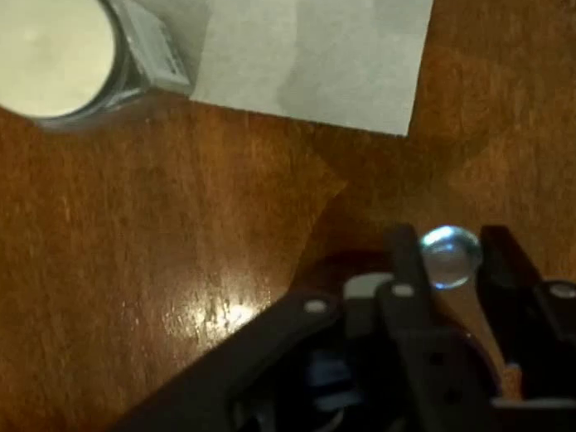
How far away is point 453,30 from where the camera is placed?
0.280 metres

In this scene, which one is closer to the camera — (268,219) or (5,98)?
(5,98)

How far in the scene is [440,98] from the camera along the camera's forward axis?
285mm

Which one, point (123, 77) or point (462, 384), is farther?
point (123, 77)

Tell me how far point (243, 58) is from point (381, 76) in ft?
0.213

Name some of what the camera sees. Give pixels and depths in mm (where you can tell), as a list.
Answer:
- white sheet [331, 59]: 282 mm
- small clear glass-like ball [452, 267]
- pale lid [39, 41]: 178 mm

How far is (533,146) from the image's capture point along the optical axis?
288 millimetres

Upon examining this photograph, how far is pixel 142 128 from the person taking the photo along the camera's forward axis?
0.950 feet

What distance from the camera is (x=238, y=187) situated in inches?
11.53

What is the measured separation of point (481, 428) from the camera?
3.10 inches

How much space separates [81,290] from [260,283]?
0.085 meters

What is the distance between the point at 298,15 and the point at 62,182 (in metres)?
0.135

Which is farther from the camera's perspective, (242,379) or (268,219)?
(268,219)

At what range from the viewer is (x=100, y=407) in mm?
309

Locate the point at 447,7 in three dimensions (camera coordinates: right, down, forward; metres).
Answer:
(0.075, -0.098, 0.279)

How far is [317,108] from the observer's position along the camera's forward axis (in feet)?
0.936

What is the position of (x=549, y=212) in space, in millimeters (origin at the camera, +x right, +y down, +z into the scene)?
(130, -2, 293)

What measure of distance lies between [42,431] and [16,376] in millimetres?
31
